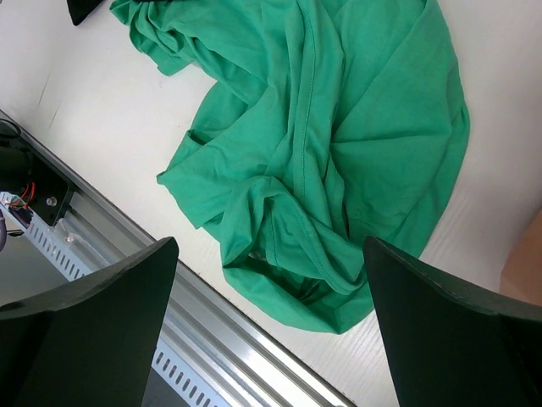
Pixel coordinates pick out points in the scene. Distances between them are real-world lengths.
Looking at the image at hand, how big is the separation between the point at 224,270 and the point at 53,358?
21.5cm

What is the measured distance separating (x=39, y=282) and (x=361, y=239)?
46.0 cm

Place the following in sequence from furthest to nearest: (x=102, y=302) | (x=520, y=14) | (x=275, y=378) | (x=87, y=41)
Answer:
(x=87, y=41)
(x=275, y=378)
(x=520, y=14)
(x=102, y=302)

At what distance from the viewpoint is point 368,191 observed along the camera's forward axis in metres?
0.283

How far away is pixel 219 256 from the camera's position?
35.5 centimetres

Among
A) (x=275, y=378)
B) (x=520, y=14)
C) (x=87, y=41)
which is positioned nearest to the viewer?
(x=520, y=14)

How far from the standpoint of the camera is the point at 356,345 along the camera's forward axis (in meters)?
0.299

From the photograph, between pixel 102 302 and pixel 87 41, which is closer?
pixel 102 302

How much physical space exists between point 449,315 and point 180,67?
0.372 m

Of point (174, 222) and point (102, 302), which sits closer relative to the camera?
point (102, 302)

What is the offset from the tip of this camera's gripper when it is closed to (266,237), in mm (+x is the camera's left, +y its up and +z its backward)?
(4, -9, -144)

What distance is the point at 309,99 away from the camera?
0.846 ft

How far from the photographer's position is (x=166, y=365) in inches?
15.04

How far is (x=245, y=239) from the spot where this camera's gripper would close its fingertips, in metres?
0.137

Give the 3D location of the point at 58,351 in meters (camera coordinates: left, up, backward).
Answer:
(0.046, -0.031, -0.070)

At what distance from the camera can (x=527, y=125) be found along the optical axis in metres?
0.252

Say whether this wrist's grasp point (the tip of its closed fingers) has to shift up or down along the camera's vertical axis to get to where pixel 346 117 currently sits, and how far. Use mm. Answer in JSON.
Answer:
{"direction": "up", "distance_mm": 93}

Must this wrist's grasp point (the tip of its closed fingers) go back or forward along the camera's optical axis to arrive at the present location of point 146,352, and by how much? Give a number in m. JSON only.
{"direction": "back", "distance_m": 0.032}

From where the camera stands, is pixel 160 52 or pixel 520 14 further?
pixel 160 52

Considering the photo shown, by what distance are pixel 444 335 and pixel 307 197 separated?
0.188 m

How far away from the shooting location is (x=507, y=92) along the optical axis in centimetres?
25.7

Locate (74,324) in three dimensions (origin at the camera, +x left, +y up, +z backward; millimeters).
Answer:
(45, -27, -75)

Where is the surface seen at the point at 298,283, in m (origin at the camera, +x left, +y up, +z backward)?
(-0.024, -0.068, -0.296)

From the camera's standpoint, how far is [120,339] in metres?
0.098

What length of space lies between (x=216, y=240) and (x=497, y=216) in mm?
258

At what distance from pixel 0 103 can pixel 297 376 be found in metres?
0.587

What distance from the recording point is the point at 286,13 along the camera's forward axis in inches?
10.53
